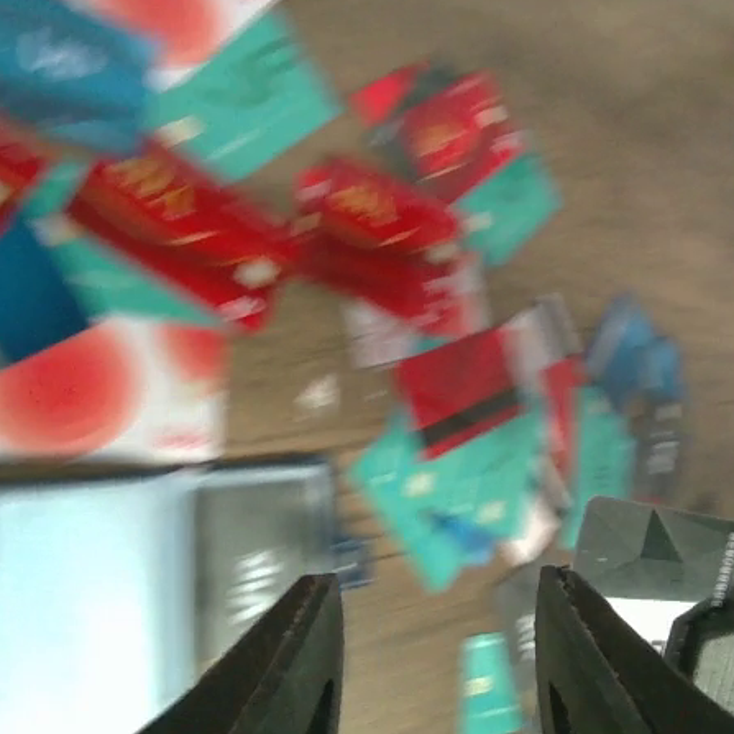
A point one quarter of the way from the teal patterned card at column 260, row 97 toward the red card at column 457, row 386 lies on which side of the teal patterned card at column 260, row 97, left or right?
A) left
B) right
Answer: B)
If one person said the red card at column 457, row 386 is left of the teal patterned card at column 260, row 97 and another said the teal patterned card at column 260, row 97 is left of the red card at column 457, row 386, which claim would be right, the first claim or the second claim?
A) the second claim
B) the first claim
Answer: A)
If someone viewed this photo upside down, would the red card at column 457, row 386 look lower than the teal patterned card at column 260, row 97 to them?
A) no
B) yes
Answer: A)
